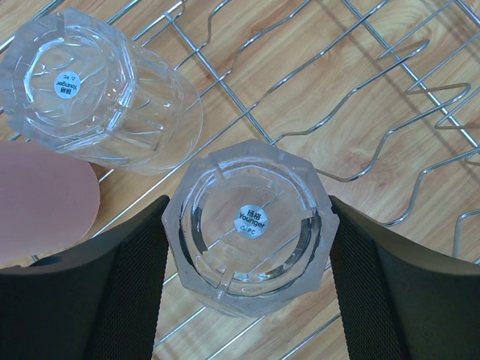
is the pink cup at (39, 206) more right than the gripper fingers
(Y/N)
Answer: N
